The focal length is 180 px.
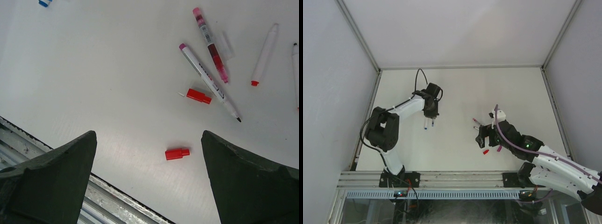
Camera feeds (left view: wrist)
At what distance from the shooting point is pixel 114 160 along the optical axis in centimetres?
29.4

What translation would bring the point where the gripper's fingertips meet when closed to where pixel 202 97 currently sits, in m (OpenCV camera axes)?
(0.072, -0.037, 0.100)

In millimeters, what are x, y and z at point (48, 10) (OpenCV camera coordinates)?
(-192, -190, 337)

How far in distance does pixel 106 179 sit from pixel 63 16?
298mm

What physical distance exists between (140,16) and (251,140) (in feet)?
0.80

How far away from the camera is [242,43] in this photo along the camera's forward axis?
0.24 m

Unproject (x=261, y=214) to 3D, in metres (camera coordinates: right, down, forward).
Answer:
(0.044, 0.041, 0.072)

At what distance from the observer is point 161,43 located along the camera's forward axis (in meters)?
0.28

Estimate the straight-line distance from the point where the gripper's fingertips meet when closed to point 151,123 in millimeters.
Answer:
129

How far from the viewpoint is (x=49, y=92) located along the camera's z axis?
0.33 m

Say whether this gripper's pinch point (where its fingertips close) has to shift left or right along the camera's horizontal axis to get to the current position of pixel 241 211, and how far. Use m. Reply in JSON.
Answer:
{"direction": "right", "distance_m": 0.044}

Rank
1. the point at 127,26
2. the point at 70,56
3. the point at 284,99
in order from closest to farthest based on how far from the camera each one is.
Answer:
1. the point at 284,99
2. the point at 127,26
3. the point at 70,56

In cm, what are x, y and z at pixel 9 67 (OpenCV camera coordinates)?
(-28.2, -8.9, 36.1)

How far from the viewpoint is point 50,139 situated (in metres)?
0.33

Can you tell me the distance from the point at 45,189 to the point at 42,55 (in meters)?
0.34

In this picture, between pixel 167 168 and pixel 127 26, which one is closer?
pixel 167 168

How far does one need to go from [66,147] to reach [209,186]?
0.706ft

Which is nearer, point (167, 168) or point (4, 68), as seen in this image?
point (167, 168)

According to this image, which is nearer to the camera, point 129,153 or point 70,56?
point 129,153

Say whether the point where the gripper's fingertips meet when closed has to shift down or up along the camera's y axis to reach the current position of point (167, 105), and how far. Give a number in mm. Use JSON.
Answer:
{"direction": "up", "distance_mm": 27}

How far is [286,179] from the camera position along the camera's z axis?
58 millimetres

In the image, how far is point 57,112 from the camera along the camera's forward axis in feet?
1.07

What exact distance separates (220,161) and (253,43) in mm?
204

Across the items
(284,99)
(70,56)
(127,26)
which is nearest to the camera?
(284,99)

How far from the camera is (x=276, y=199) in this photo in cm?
6.1

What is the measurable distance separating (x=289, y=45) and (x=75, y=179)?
282 mm

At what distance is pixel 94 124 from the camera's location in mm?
306
